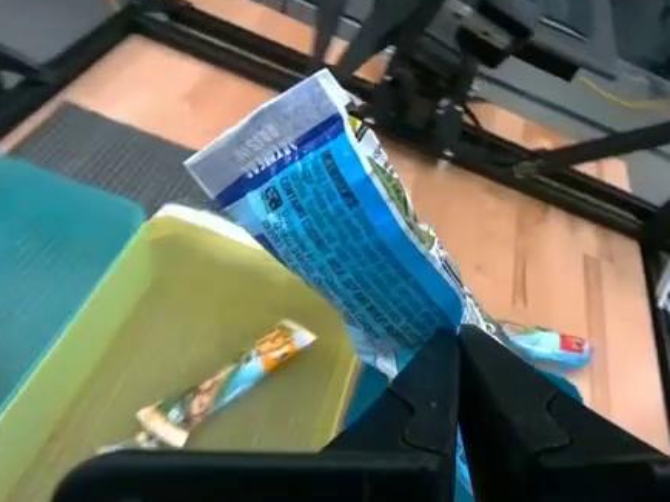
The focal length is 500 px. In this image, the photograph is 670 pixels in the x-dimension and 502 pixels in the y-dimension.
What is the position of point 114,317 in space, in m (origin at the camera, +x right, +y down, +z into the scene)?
(-0.163, 0.050, 0.392)

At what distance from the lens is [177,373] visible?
398 millimetres

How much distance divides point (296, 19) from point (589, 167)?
50.0 centimetres

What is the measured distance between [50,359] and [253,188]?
0.928 ft

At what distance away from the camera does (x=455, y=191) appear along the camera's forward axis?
0.62 metres

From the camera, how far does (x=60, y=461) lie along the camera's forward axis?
13.55 inches

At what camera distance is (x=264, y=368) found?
1.300 feet

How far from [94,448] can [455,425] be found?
0.36 meters

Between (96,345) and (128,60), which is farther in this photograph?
(128,60)

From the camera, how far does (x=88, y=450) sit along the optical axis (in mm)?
352

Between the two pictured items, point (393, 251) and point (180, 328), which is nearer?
point (393, 251)

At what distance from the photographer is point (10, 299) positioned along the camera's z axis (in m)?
0.40

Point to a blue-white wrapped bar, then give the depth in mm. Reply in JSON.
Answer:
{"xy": [333, 224], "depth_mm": 100}

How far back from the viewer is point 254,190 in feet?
0.32

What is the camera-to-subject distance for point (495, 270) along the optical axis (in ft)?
1.82

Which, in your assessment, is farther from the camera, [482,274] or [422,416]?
[482,274]

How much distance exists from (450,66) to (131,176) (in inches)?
13.72

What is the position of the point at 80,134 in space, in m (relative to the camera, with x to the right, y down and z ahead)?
(-0.248, -0.114, 0.521)
